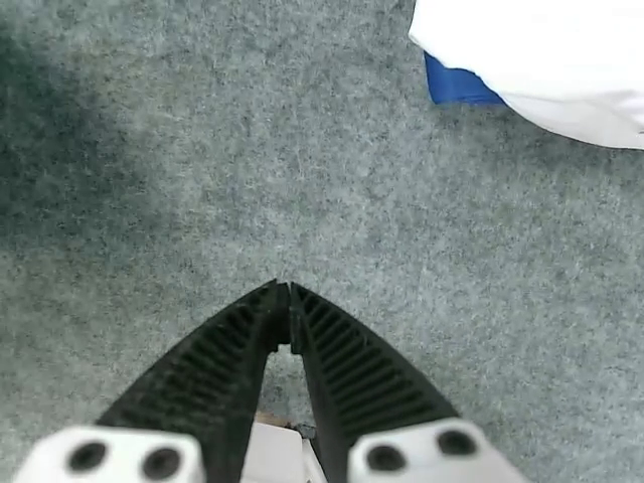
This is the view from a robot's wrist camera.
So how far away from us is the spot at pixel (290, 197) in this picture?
22.1 cm.
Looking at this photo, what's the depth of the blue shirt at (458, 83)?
The depth is 19.9 cm.
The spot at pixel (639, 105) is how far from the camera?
It's roughly 17.8 cm from the lens.
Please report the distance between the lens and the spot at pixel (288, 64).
Its depth is about 21.5 cm.
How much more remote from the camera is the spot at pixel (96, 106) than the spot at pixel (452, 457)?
That's about 13.9 cm.
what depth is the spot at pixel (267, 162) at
Approximately 21.9 cm.
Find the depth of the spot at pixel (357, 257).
It's 22.6 cm away.
